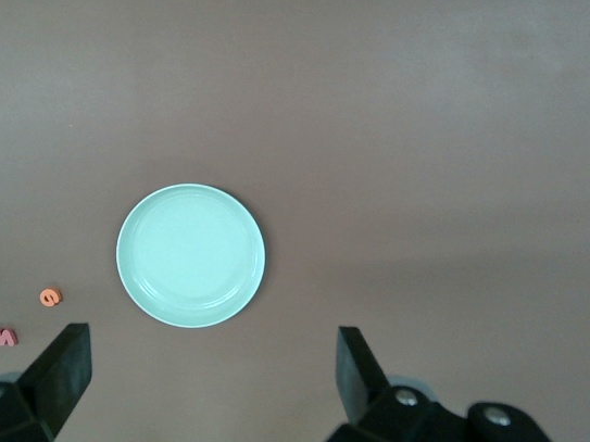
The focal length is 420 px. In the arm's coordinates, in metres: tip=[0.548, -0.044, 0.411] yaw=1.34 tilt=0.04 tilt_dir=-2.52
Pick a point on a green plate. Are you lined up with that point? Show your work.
Green plate: at (191, 256)
Where the gripper would land: (242, 199)
Offset right in the picture: about -0.071 m
Offset up in the picture: about -0.079 m
Picture right, in the arm's axes = (cos(yaw), sin(yaw)) = (cos(1.34), sin(1.34)) = (0.229, 0.973)
Picture up, in the arm's axes = (-sin(yaw), cos(yaw)) = (-0.973, 0.229)
Move = offset right * picture right + offset up * picture up = -0.071 * (0.229, 0.973) + (-0.079) * (-0.973, 0.229) = (0.061, -0.087) m
Goal = tip + move = (0.548, -0.044) + (0.061, -0.087) = (0.609, -0.131) m
Length of the move = sqrt(0.061^2 + (-0.087)^2) = 0.106 m
Lined up (within 0.02 m)? 0.106 >= 0.02, so no
